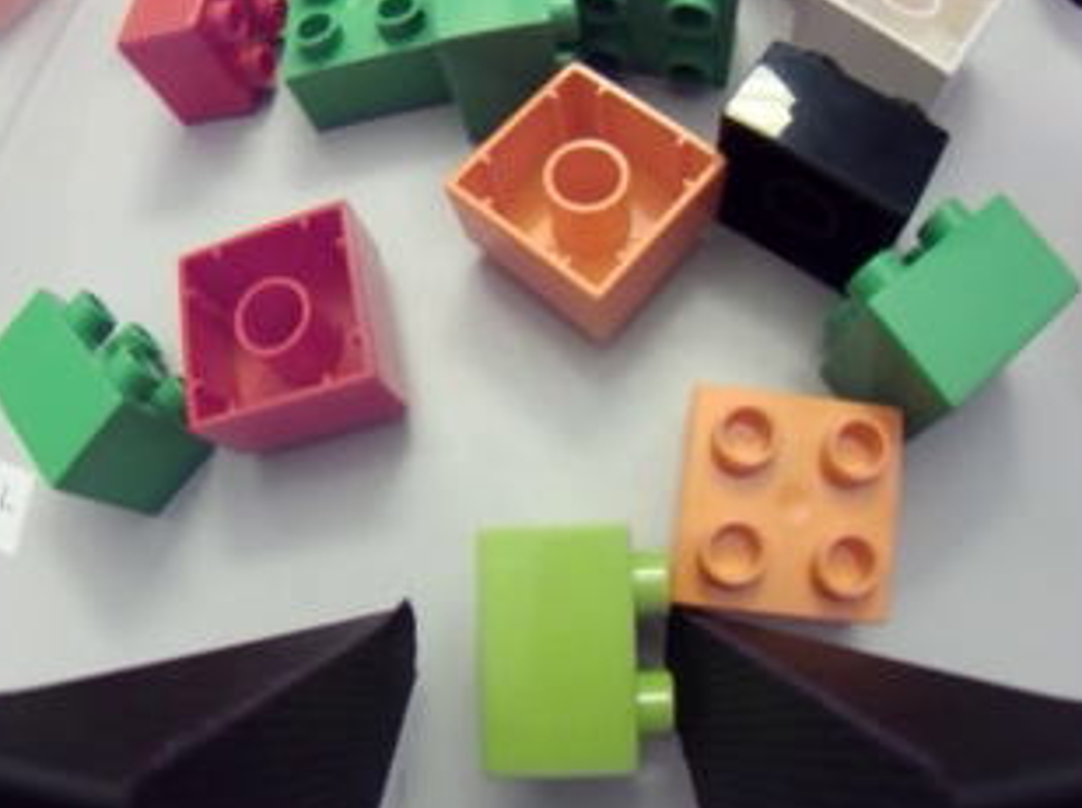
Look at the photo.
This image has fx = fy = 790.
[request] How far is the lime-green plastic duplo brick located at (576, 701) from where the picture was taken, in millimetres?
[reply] about 91 millimetres
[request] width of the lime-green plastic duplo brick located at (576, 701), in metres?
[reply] about 0.019 metres
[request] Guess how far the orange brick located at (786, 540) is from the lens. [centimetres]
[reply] about 10.4 centimetres
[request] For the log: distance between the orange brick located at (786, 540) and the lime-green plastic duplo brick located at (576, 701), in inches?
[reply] about 1.4 inches
